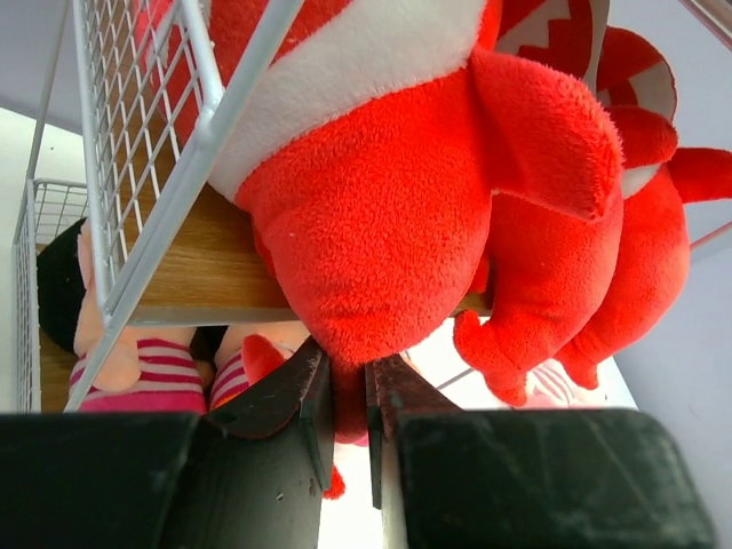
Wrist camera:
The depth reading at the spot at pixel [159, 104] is 11 cm.
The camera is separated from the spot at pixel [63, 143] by 42 cm.
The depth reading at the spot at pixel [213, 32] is 9 cm.
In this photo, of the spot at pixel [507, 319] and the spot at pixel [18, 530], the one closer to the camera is the spot at pixel [18, 530].
